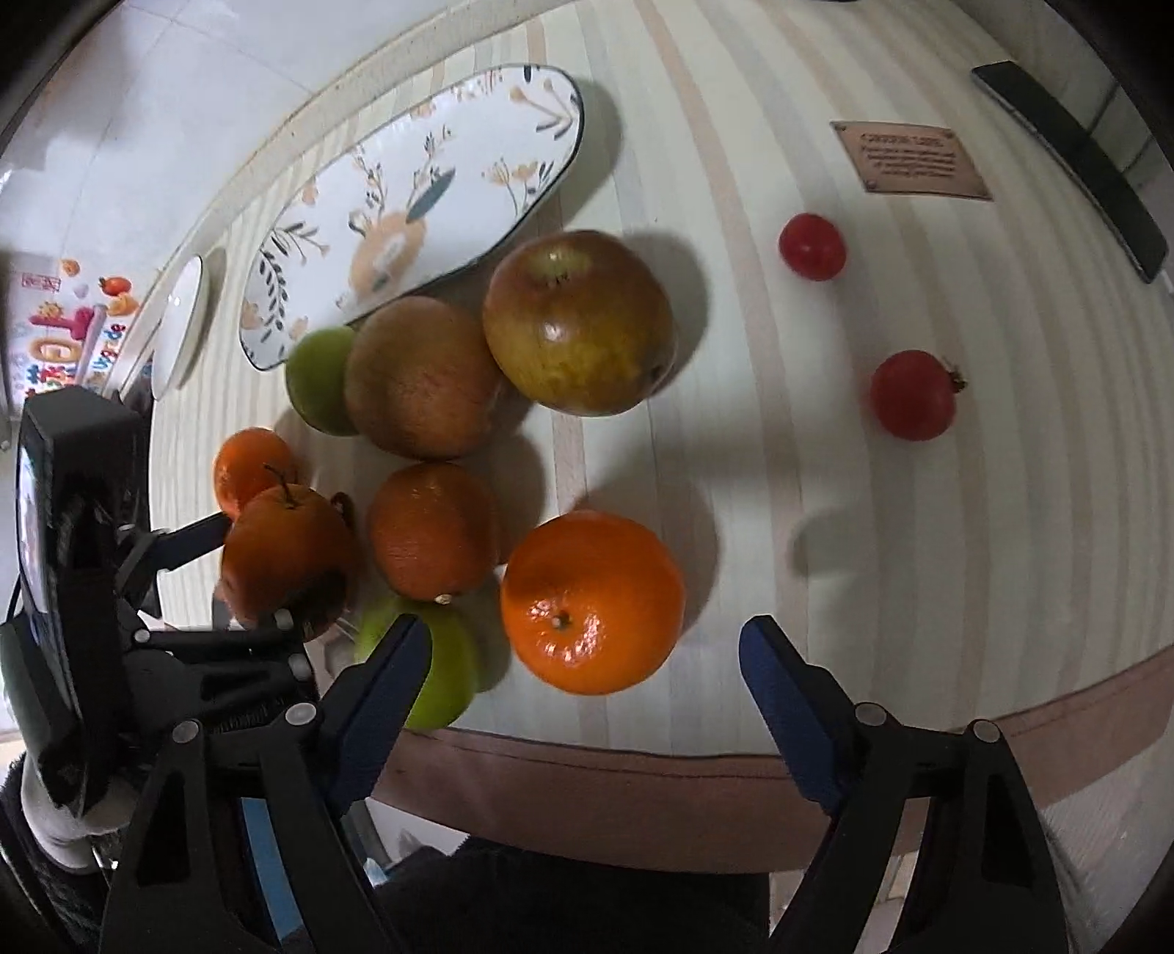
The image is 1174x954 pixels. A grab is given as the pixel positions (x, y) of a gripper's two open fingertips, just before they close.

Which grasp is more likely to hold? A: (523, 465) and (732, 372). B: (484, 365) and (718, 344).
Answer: B

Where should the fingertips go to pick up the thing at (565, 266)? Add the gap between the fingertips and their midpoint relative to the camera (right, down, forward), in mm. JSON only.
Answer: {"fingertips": [[514, 418], [668, 258]], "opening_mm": 81, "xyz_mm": [2, -57, 152]}

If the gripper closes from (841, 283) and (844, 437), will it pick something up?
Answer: No

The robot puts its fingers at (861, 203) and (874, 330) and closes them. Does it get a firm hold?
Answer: No

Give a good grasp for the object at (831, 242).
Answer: [[752, 242], [870, 276]]

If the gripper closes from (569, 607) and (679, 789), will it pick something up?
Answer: No

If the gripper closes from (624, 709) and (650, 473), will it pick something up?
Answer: Yes

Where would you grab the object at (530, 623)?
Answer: [[544, 498], [668, 691]]

